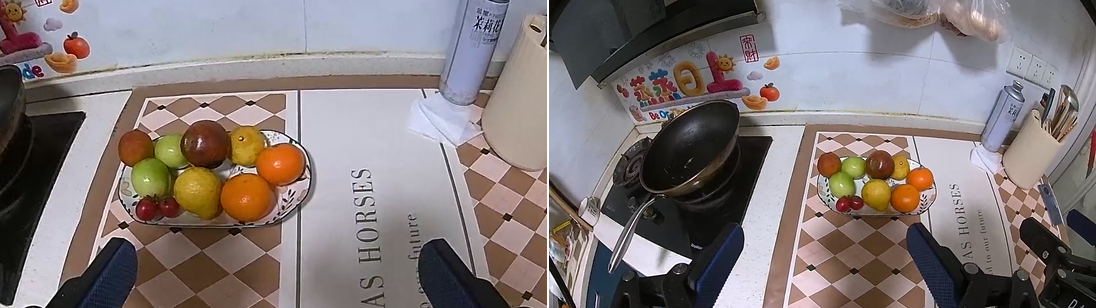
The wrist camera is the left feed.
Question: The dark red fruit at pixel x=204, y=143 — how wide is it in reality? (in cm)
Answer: approximately 6.6 cm

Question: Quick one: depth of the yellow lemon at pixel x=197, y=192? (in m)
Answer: approximately 0.415 m

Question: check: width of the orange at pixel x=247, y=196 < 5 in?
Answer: yes

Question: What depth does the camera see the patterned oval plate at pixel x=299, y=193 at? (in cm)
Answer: approximately 45.0 cm

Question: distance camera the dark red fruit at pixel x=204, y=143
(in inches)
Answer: approximately 17.1 in

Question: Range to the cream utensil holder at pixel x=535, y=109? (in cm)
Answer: approximately 38.1 cm

